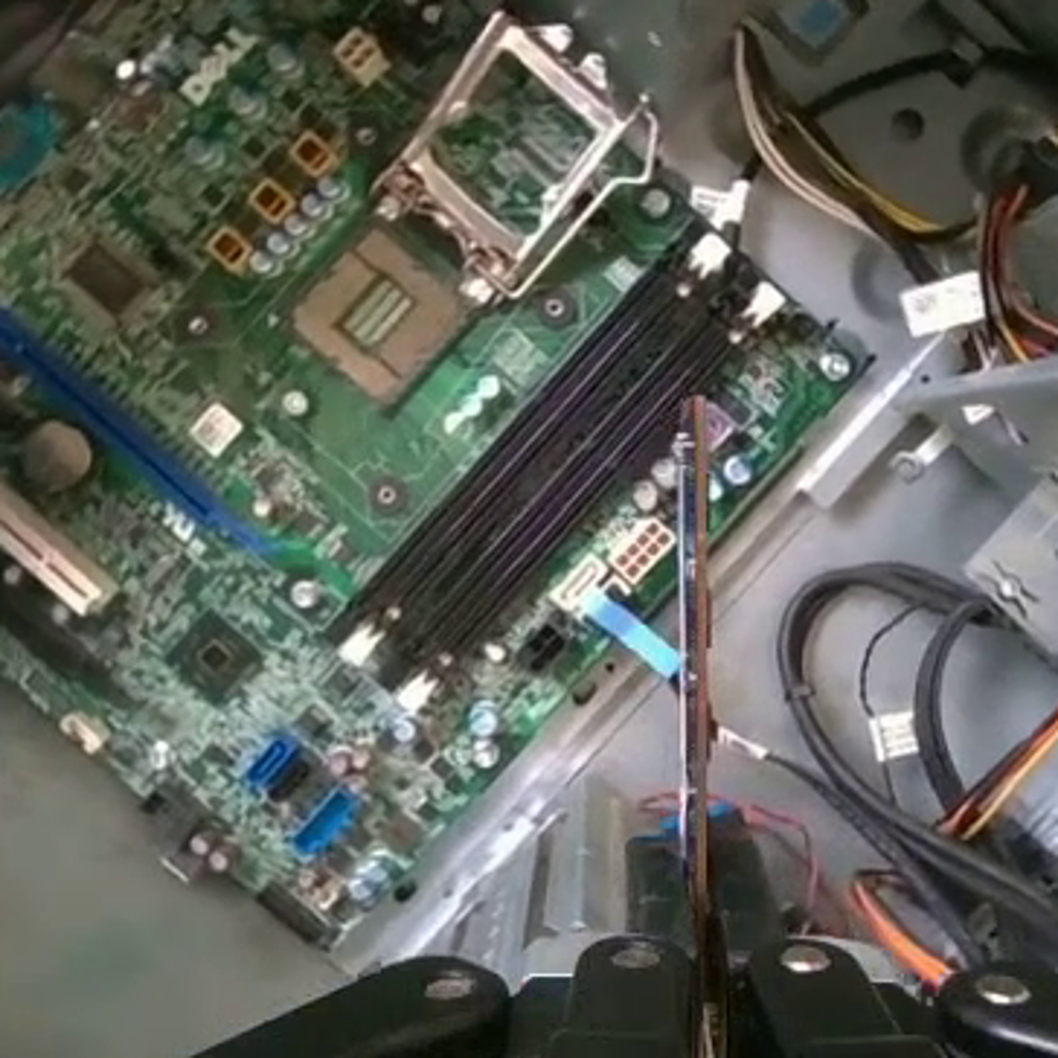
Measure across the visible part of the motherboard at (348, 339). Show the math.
Actual span ≈ 24.9 cm
Endpoints: (17, 684), (600, 79)
Span in pixels = √((600 − 17)² + (684 − 79)²) = 840 px
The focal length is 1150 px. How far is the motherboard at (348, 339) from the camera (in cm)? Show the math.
Distance from the camera = focal length × actual span / span in pixels = 1150 × 24.9 / 840 = 34.1 cm
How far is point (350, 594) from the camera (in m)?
0.347
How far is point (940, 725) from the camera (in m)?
0.331
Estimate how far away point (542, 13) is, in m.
0.324
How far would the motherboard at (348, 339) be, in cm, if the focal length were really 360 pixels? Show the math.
Distance from the camera = focal length × actual span / span in pixels = 360 × 24.9 / 840 = 10.7 cm
